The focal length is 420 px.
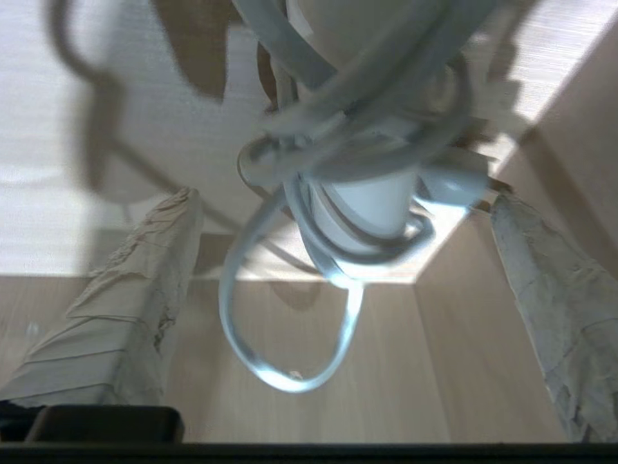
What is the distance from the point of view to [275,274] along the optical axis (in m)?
0.223

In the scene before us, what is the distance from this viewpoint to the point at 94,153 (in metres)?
0.148

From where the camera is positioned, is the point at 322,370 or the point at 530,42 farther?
the point at 322,370

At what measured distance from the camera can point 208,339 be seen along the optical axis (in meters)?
0.199

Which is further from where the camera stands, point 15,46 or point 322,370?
point 322,370

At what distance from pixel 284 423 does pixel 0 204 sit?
0.483 feet

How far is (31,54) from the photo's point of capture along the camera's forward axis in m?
0.116

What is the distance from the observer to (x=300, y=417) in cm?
18.7

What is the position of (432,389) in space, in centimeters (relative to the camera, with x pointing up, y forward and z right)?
(-7.7, 20.3, 6.0)

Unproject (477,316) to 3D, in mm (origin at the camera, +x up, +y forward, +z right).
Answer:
(-37, 184, 75)

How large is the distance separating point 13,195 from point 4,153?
0.023 meters

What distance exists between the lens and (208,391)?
0.187 metres

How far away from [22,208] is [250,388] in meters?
0.122

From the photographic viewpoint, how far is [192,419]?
182 mm

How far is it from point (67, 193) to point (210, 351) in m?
0.092

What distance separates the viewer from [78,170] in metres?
0.154

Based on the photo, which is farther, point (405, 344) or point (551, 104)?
point (405, 344)

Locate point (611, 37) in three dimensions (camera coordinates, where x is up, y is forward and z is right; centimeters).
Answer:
(5.8, 12.2, 9.0)

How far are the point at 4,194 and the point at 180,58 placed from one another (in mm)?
94

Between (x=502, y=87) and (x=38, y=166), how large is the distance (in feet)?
0.545

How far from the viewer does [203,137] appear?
149mm
